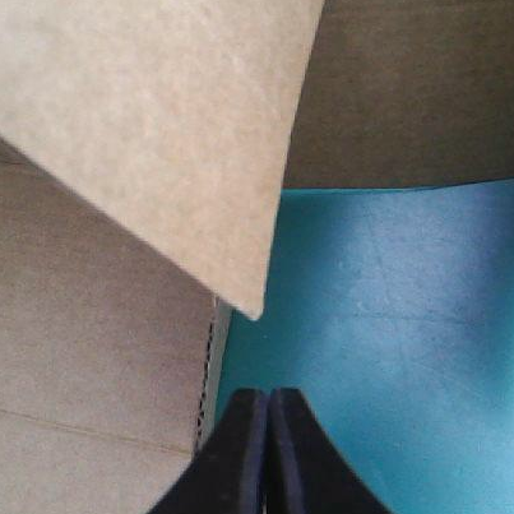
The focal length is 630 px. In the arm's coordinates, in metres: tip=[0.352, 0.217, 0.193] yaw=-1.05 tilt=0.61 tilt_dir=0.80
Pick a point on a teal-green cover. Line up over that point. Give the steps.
Teal-green cover: pixel (402, 350)
Spot straight below the gripper: (315, 426)
Gap right in the picture ≈ 0.031 m
Gap up in the picture ≈ 0.027 m
Picture right, in the arm's axes = (cos(yaw), sin(yaw)) = (cos(-1.05), sin(-1.05)) = (0.498, -0.867)
Picture up, in the arm's axes = (-sin(yaw), cos(yaw)) = (0.867, 0.498)
Move = gap right × picture right + gap up × picture up = 0.031 × (0.498, -0.867) + 0.027 × (0.867, 0.498) = (0.039, -0.013) m
Goal = tip + move = (0.352, 0.217) + (0.039, -0.013) = (0.391, 0.204) m
Length of the move = √(0.039² + (-0.013)²) = 0.041 m
Already lined up (within 0.02 m)? 0.041 ≥ 0.02, so no
